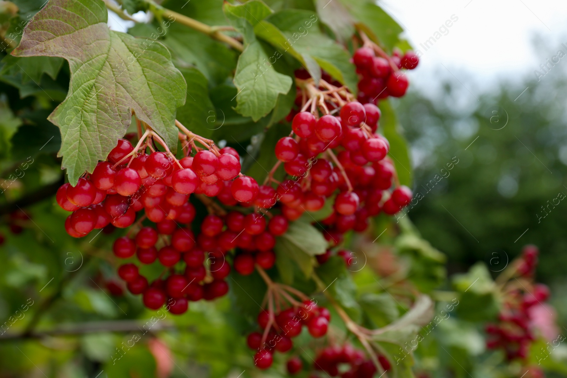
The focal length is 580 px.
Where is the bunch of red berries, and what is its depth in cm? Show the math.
Pixel: (518, 312)
Endpoints: (507, 357), (536, 247)
Size in the image = sqrt((536 - 507)^2 + (357 - 247)^2) = 114 px
True size: about 7.9 cm
Depth = focal length * true size / size in the image = 580 * 7.9 / 114 = 40.2 cm
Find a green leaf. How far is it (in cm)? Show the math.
Pixel: (308, 44)
Endpoints: (268, 17), (357, 79)
Size in the image = sqrt((357 - 268)^2 + (79 - 17)^2) = 108 px
True size: about 4.3 cm
Depth = focal length * true size / size in the image = 580 * 4.3 / 108 = 23.1 cm
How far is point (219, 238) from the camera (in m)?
0.220
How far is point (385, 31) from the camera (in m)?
0.260
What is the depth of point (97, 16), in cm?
18.9
